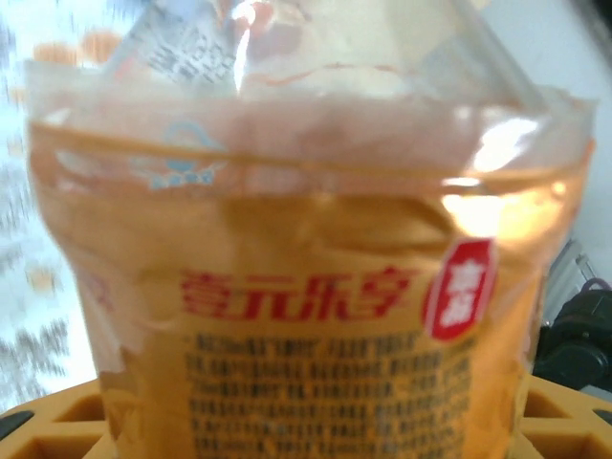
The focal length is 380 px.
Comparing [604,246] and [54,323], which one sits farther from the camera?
[604,246]

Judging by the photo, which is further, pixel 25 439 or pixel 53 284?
pixel 53 284

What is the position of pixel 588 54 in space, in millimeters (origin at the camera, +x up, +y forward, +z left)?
(262, 555, -427)

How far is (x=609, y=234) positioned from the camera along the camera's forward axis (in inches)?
24.20

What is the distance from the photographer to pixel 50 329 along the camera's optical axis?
0.755ft

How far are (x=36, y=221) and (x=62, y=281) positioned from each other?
4.4 centimetres

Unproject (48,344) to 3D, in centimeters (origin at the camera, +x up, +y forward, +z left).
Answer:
(-7.0, 22.7, 15.5)

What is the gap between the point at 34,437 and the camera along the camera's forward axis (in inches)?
2.27

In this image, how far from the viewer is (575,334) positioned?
1.036 ft

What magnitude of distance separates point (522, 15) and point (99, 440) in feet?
2.484

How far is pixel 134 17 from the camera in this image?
1.079ft

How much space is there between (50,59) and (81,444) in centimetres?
31.6

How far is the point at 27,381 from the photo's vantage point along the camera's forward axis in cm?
21.7

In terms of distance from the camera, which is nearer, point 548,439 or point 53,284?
point 548,439

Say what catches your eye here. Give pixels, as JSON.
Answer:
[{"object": "amber bottle", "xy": [316, 316]}]

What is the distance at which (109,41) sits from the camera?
0.310 m

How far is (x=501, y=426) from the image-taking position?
2.23 inches

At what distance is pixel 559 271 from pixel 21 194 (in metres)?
0.669
